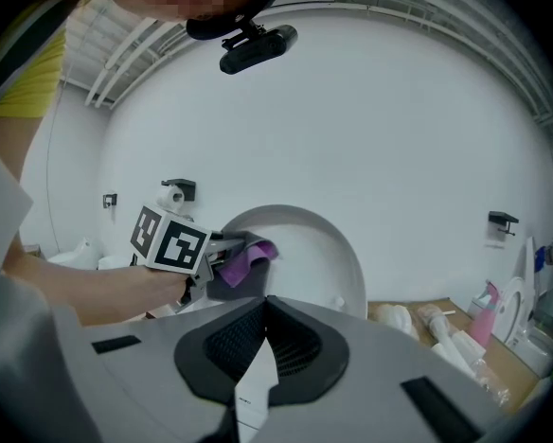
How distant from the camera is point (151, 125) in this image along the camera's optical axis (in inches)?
29.23

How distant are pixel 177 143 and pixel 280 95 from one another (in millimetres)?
623

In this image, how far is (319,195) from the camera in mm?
517

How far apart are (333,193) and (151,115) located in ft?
4.742

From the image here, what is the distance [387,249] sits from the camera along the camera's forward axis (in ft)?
1.520

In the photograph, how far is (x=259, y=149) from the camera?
0.563 meters

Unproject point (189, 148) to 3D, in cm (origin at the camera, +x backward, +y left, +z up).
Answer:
(-64.7, 46.0, 40.2)

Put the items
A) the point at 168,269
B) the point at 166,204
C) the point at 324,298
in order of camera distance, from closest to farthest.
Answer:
1. the point at 168,269
2. the point at 324,298
3. the point at 166,204

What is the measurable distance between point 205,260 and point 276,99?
711 mm

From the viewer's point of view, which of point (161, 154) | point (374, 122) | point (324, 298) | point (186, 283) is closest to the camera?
point (186, 283)

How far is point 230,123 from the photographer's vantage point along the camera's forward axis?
1.937 ft

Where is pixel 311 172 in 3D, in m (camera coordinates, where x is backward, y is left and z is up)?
(-0.521, -0.131, 0.184)

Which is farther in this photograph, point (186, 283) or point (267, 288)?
point (267, 288)

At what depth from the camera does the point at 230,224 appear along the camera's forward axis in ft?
0.973

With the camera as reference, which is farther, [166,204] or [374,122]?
[166,204]

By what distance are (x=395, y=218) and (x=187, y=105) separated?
122.6 centimetres

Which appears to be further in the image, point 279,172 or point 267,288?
point 279,172

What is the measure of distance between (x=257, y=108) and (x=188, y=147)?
0.412m

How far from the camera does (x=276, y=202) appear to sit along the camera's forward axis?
55.5cm

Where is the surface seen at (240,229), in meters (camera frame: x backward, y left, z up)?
(-0.308, 0.078, -0.018)

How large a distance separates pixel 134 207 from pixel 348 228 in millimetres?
1363

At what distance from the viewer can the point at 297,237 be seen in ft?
0.904

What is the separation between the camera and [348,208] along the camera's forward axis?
1.623 ft
